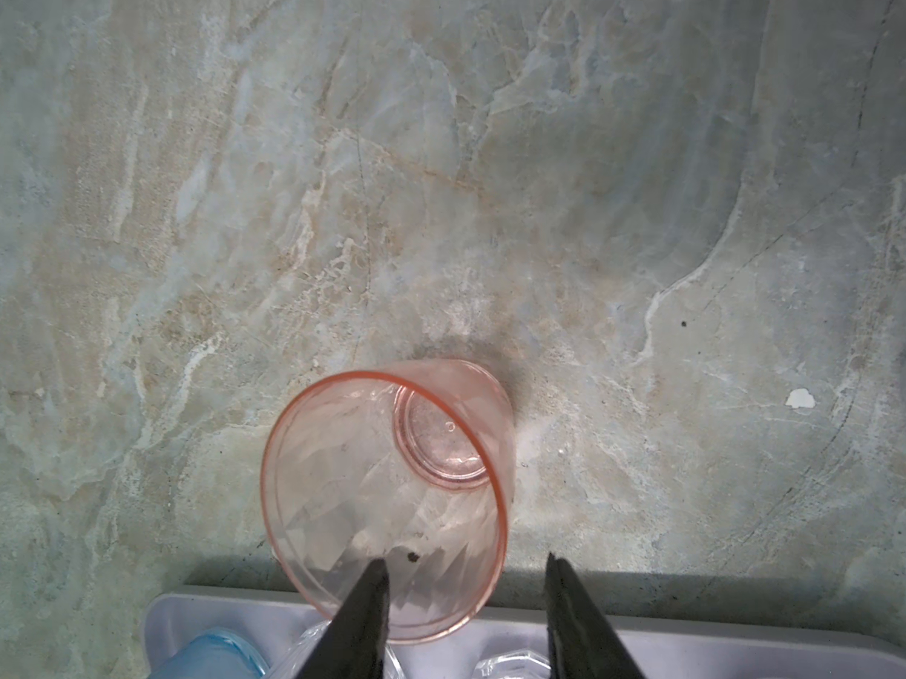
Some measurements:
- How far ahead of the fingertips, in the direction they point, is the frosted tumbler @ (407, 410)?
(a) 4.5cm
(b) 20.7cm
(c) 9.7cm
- (c)
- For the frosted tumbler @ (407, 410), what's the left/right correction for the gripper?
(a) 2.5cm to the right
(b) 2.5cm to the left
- (b)
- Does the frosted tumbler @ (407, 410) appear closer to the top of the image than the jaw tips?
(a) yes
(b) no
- (a)
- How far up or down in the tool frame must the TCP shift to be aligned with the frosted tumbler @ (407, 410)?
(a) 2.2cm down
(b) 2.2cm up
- (a)
